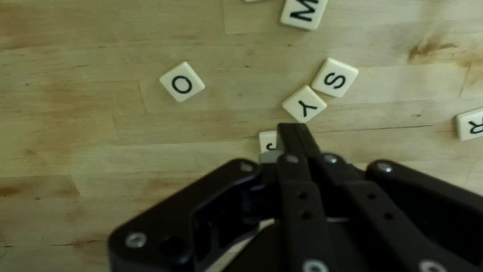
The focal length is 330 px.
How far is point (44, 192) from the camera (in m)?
0.24
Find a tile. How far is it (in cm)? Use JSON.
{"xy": [181, 82], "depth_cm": 18.1}
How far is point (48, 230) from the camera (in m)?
0.26
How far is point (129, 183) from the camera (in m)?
0.23
